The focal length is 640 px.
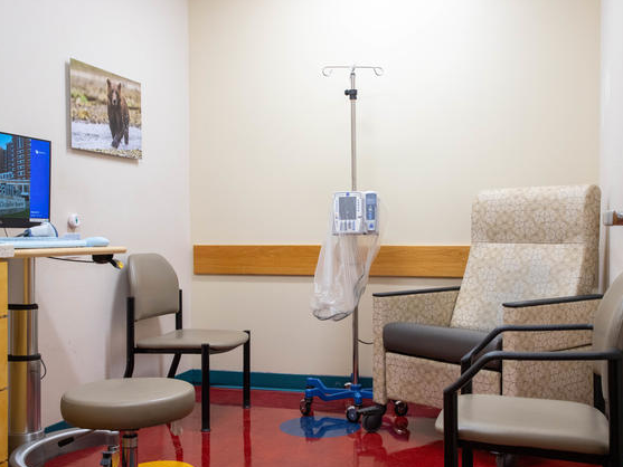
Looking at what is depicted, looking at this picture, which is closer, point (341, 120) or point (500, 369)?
point (500, 369)

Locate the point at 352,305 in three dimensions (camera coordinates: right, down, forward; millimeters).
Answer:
(211, 367, 3245)

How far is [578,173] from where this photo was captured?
3.43m

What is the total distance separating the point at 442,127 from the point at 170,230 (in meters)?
1.71

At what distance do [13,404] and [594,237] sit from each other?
8.28 ft

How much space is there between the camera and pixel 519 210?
10.3 ft

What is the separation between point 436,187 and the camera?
3643mm

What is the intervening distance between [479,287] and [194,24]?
2444 millimetres

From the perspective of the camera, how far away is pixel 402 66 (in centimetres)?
373

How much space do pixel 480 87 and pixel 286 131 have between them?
1.17 meters

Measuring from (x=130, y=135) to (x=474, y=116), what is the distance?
1900 millimetres

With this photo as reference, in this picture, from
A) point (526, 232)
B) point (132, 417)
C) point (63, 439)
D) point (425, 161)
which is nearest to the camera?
point (132, 417)

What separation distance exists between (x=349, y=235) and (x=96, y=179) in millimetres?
1290

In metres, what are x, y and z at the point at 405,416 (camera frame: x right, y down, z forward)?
(0.48, 0.92, 3.22)

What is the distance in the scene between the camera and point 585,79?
3.42 meters

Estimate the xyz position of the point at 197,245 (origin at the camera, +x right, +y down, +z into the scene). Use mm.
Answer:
(-724, 75, 4079)

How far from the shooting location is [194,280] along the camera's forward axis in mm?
4098

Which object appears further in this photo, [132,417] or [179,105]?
[179,105]

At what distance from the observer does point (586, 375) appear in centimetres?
261

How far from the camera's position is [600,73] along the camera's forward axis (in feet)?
11.1

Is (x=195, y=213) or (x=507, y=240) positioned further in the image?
(x=195, y=213)

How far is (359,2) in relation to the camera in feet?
12.5

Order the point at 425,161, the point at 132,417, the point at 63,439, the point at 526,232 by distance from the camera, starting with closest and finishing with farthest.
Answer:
the point at 132,417
the point at 63,439
the point at 526,232
the point at 425,161
